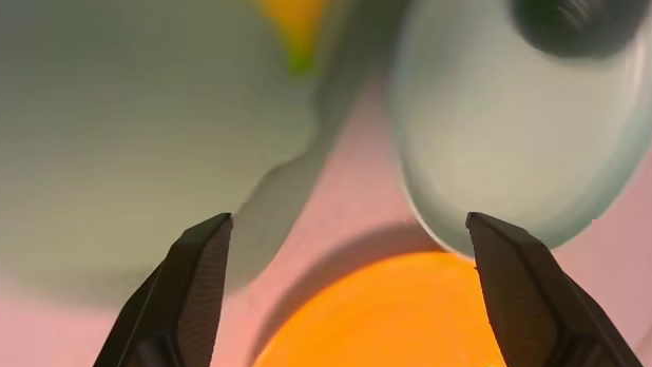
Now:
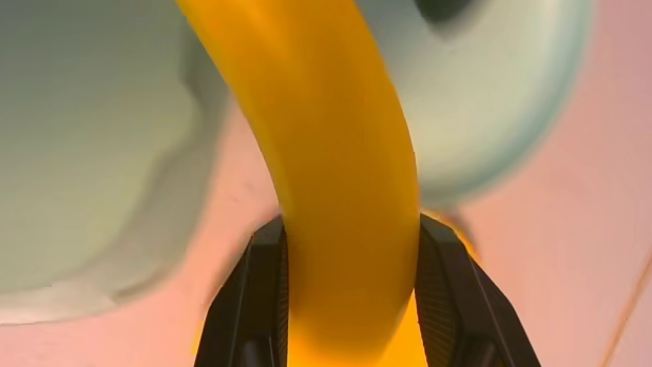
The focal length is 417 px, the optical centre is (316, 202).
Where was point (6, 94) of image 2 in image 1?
[132, 79]
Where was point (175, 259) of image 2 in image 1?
[244, 272]
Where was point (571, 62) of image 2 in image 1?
[636, 146]
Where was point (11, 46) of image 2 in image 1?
[150, 33]
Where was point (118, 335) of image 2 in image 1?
hidden
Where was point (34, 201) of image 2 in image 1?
[125, 191]
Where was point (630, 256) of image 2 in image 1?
[641, 333]
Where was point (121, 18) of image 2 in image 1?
[261, 27]
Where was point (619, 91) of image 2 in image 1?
out of view
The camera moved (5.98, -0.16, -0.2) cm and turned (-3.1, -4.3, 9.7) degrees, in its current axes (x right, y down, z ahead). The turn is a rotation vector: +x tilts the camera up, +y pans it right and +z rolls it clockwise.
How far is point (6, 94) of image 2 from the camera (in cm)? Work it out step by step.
Same point in image 1: (132, 79)
Lens distortion: small
Corrected for the turn = (132, 79) rotated by (3.1, 4.3, -9.7) degrees = (146, 88)
Disparity in x = 146 - 6 = 140 px
Pixels from centre = 146 - 316 = -170 px
Depth = (focal length × move right - pixels from centre × move ahead) / disparity = (417 × 5.98 - (-170) × (-0.2)) / 140 = (2493.66 - 34) / 140 = 2459.66 / 140 = 17.6 cm
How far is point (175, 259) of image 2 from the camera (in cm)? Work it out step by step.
Same point in image 1: (244, 272)
Lens distortion: small
Corrected for the turn = (244, 272) rotated by (3.1, 4.3, -9.7) degrees = (287, 257)
Disparity in x = 287 - 175 = 112 px
Pixels from centre = 287 - 316 = -29 px
Depth = (focal length × move right - pixels from centre × move ahead) / disparity = (417 × 5.98 - (-29) × (-0.2)) / 112 = (2493.66 - 5.8) / 112 = 2487.86 / 112 = 22.2 cm
